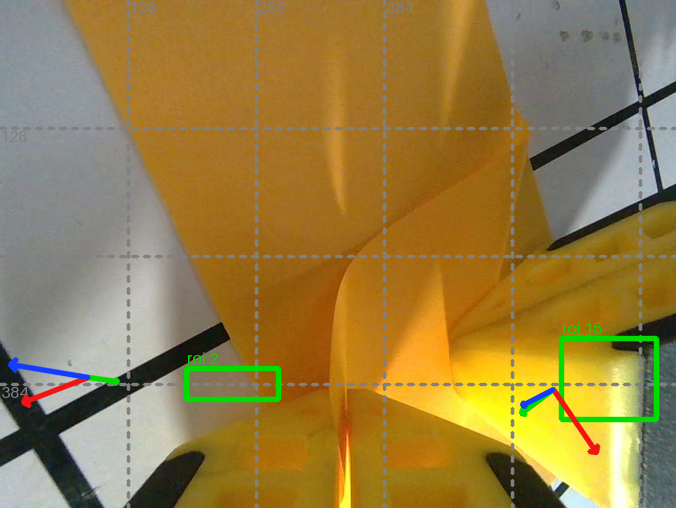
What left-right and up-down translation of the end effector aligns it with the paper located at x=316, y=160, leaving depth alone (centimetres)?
left: 0.6, up: 5.1
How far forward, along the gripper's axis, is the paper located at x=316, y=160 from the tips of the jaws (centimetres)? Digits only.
2.1
